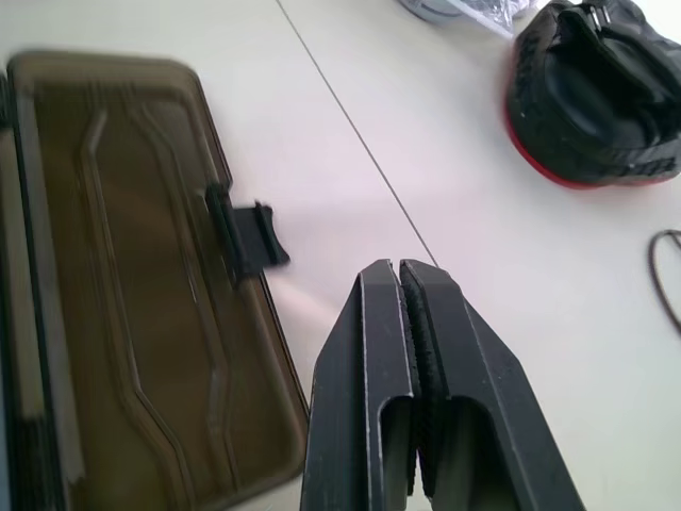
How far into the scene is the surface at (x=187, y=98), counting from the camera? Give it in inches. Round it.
10
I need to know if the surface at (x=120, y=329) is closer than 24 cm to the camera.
Yep
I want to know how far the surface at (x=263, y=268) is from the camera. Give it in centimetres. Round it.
21
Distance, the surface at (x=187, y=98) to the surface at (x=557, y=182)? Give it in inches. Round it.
12
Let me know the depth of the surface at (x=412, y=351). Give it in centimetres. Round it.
7
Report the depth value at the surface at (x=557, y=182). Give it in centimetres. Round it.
36
